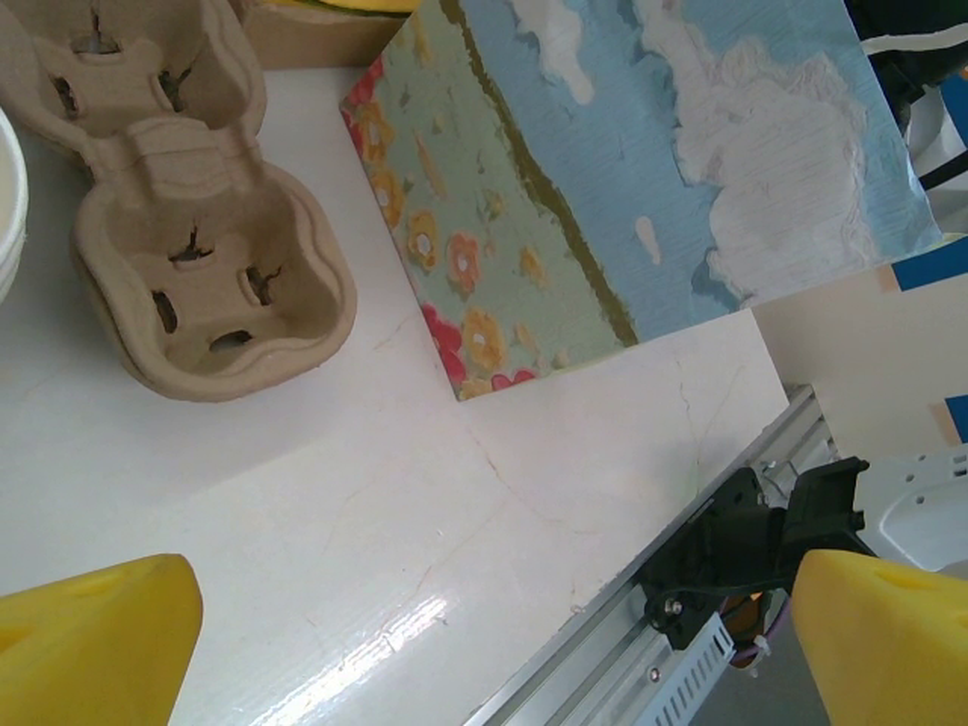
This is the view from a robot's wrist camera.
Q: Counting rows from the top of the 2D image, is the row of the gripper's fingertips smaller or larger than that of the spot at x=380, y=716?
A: smaller
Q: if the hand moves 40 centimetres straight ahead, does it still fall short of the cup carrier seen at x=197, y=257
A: no
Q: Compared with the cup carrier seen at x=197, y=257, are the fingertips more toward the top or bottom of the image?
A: bottom
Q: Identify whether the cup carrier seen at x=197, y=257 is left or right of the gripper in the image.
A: left
